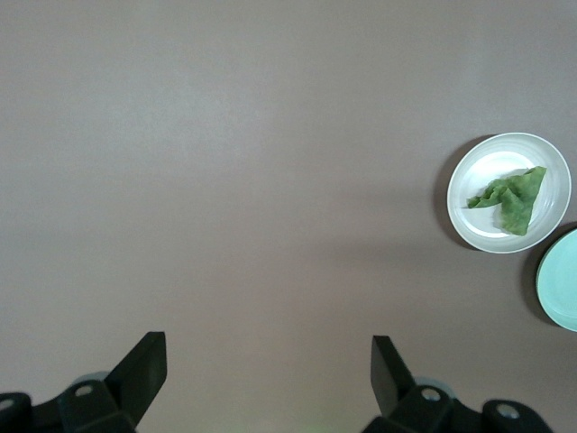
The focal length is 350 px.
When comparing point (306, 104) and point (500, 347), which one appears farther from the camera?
point (500, 347)

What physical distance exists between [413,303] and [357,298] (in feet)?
0.332

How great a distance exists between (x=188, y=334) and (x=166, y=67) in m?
0.466

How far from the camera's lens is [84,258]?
623 millimetres

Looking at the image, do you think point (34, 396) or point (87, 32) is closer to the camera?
point (87, 32)

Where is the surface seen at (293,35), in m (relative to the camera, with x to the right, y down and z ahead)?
(0.003, -0.291, 0.548)

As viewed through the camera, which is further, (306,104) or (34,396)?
(34,396)

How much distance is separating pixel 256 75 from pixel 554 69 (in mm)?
473

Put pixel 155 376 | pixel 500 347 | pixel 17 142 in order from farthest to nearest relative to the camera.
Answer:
pixel 500 347, pixel 17 142, pixel 155 376

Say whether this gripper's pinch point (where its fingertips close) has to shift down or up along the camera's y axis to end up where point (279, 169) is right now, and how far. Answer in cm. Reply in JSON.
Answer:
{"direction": "up", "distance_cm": 14.8}

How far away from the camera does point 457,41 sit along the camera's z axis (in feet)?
1.786

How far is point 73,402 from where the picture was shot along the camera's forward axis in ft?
0.330

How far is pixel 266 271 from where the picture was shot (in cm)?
62.0

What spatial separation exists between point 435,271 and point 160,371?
1.843 feet

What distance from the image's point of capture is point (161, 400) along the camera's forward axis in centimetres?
67.3

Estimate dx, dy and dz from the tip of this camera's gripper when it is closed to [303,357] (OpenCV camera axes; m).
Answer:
(0.033, 0.193, 0.485)

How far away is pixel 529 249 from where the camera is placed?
603 mm

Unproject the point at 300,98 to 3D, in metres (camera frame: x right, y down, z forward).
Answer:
(0.015, -0.197, 0.565)

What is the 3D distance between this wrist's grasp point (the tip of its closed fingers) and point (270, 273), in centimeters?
45.8

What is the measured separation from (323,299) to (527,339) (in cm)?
38.4

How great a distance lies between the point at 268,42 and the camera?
1.807ft

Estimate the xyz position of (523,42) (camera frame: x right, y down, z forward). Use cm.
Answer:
(36.3, -27.8, 54.3)

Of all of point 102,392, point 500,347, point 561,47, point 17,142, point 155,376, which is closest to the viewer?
point 102,392

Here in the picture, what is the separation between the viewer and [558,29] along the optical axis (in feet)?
1.766

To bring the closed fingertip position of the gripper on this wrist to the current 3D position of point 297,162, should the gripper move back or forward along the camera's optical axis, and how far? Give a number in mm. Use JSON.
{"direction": "forward", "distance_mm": 420}

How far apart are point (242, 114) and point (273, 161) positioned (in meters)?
0.091

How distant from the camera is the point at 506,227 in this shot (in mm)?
580
